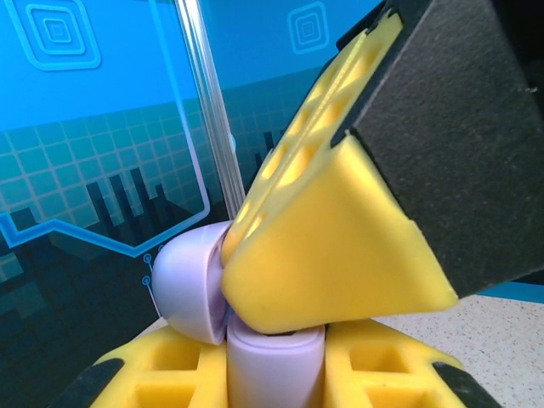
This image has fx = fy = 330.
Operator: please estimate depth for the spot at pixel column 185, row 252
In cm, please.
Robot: 6.4 centimeters
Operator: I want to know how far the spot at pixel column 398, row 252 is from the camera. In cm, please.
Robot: 5.1 centimeters
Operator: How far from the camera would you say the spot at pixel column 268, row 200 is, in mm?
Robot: 66 millimeters
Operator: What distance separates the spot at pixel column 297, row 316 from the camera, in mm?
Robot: 61 millimeters
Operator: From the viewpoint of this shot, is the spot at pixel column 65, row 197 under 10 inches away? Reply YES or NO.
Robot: NO
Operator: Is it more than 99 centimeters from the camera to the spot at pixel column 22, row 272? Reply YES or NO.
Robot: NO
